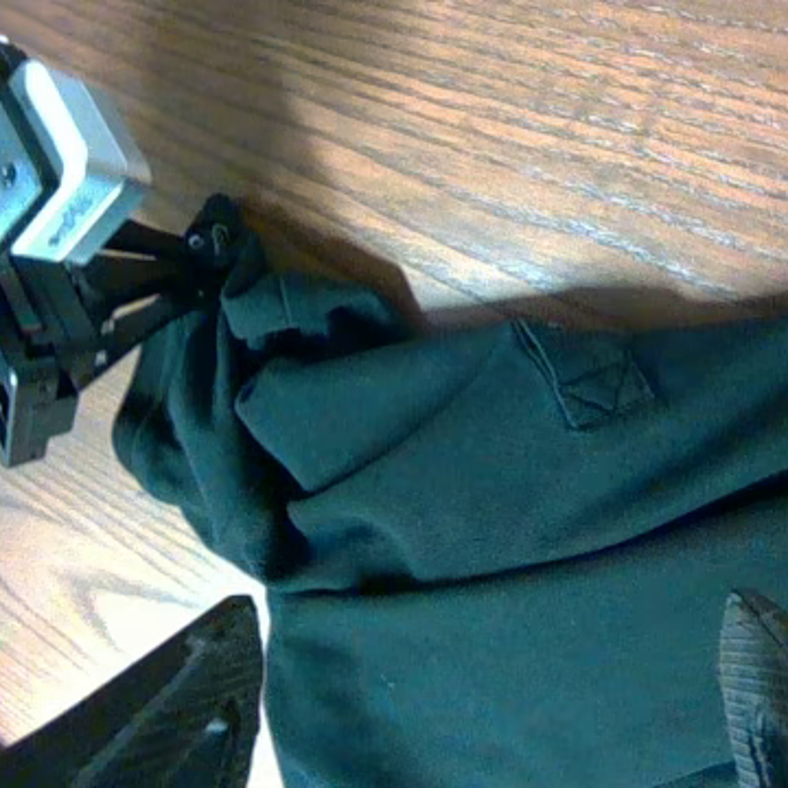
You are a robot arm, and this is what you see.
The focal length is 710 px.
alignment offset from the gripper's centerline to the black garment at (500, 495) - 0.4 cm to the right; 5.5 cm down.
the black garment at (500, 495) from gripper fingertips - 13.4 cm.
